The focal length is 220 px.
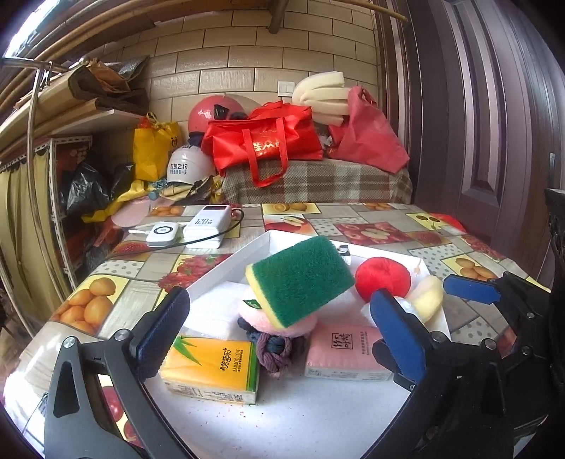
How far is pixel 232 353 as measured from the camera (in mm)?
144

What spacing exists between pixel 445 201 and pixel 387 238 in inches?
25.06

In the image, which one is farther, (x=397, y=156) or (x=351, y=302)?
(x=397, y=156)

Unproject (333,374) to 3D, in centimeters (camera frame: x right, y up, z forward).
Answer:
(4.3, -11.2, 14.0)

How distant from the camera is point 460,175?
0.66 metres

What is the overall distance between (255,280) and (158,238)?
0.33 meters

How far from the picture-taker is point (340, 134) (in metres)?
0.80

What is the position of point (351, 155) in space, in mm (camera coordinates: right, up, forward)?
(267, 282, 747)

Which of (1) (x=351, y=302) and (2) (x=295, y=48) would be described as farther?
(2) (x=295, y=48)

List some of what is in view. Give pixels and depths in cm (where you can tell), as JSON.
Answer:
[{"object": "dark door", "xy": [494, 141]}, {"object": "white tray", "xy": [226, 268], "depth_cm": 25.6}, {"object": "red bag", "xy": [265, 144], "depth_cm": 66.5}, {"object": "green-and-yellow sponge", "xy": [300, 278], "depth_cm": 12.1}, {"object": "yellow tissue pack", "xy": [211, 367], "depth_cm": 12.8}, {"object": "pink puff", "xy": [261, 319]}]

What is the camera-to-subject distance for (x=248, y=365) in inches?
5.32

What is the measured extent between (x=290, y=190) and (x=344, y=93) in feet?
1.45

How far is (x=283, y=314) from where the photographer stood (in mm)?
109

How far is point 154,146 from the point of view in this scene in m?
0.69

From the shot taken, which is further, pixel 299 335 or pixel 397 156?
pixel 397 156

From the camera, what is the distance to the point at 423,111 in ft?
2.12

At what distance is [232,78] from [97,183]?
0.78 meters

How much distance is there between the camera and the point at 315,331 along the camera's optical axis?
16.8 centimetres
